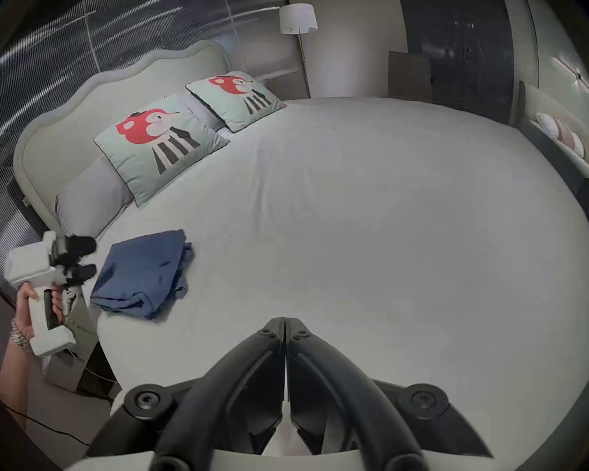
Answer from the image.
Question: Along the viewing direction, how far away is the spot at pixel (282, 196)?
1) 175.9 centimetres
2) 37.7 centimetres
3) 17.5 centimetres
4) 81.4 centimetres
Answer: 2

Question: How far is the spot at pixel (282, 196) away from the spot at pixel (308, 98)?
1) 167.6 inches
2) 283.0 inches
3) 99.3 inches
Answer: 3

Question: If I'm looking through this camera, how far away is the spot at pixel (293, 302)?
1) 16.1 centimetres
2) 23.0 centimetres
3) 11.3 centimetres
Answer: 2

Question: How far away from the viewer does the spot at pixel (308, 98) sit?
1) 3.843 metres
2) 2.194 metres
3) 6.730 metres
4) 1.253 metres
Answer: 2

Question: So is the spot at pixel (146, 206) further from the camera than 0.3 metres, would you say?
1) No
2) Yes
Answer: 2

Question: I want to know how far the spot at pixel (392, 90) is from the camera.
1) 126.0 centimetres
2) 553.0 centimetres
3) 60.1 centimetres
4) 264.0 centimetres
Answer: 1

